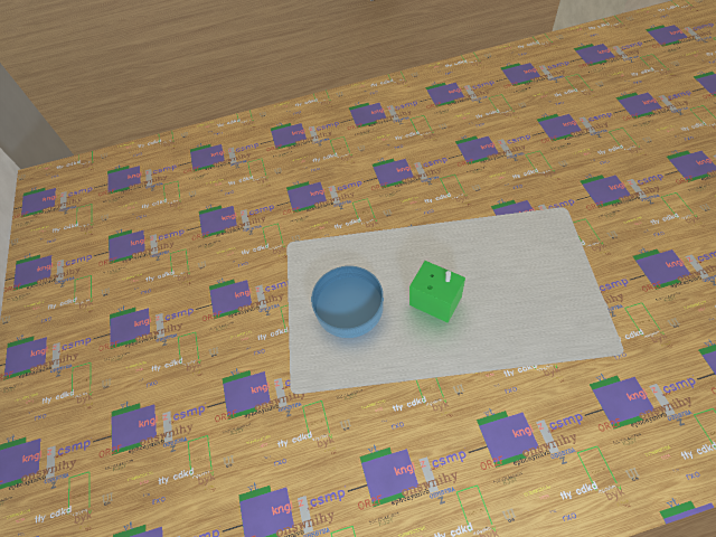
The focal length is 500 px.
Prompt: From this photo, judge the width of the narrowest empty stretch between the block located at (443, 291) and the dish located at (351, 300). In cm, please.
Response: Approx. 5cm

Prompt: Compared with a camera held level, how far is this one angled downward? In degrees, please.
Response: Approx. 58°

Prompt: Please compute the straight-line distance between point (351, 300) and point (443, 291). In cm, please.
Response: Approx. 18cm

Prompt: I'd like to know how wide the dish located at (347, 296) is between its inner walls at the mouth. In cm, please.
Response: Approx. 13cm

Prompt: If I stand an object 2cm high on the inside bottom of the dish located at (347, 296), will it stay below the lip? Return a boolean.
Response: True

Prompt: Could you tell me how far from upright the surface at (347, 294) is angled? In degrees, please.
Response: Approx. 90°

